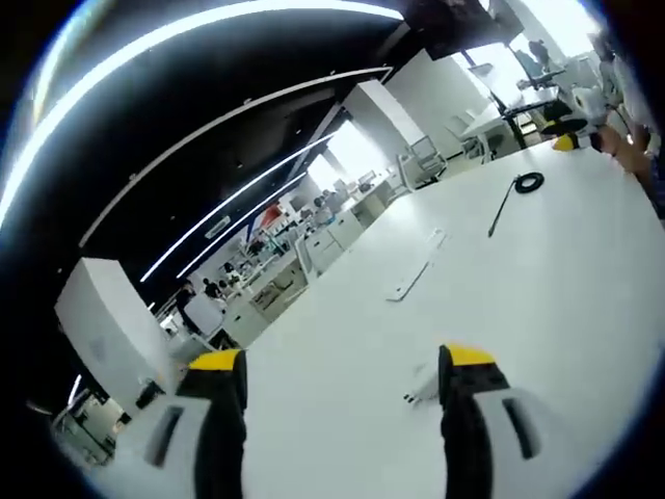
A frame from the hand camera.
In the real scene, the point at column 519, row 278 and the point at column 429, row 280 are separated by 0.21 m, point to point.
The photo places the point at column 175, row 362 at a depth of 1.63 m.
Looking through the camera, the point at column 245, row 309 is about 2.10 m away.
The point at column 230, row 115 is at a depth of 2.10 m.
The point at column 421, row 86 has a depth from the camera of 3.50 m.
The photo places the point at column 519, row 278 at a depth of 0.26 m.
